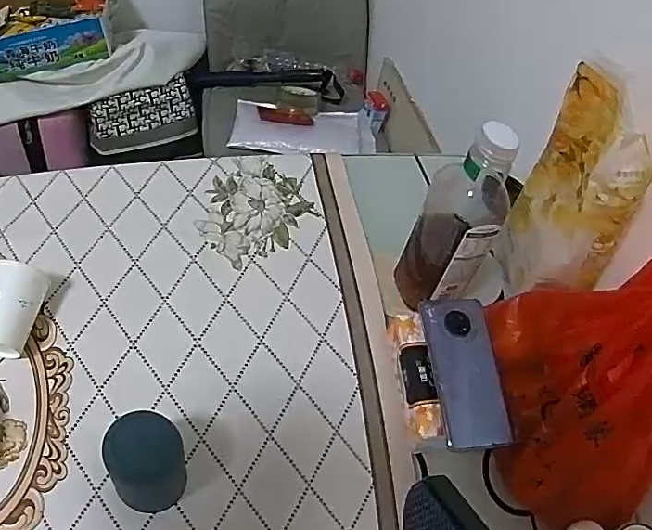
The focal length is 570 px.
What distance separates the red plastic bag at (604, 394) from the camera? about 457 millimeters
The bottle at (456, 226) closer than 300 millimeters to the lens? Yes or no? no
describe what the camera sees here A table with a white diamond-patterned cover holds a white cup and a dark teal cylindrical object, with a bottle of dark liquid, a phone and bags to the right and a chair and more items behind.
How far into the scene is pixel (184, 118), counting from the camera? about 1230 millimeters
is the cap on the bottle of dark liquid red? No, it's white.
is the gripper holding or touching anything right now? No gripper is clearly visible, and nothing appears to be held.
